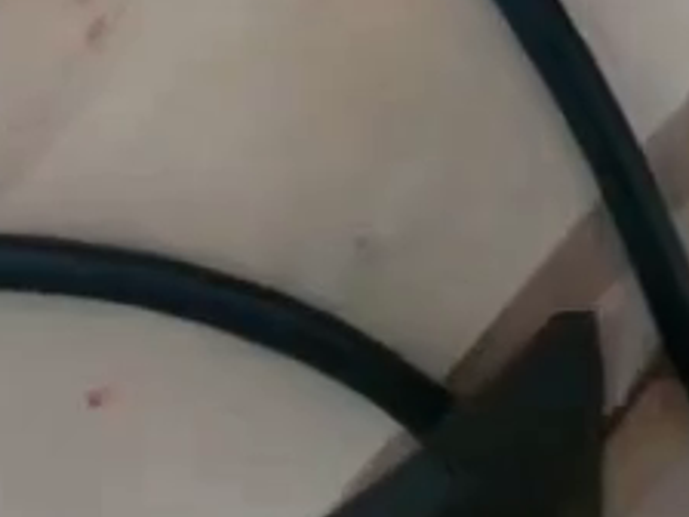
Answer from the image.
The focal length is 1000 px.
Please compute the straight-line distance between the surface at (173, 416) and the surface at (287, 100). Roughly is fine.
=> 1 inch.
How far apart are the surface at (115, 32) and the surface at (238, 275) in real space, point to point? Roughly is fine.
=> 1 inch.
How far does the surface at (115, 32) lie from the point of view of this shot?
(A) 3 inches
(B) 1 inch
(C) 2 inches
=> (A) 3 inches
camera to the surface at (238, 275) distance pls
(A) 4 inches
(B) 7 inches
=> (A) 4 inches
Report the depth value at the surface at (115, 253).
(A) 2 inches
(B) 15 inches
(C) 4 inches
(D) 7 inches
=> (C) 4 inches
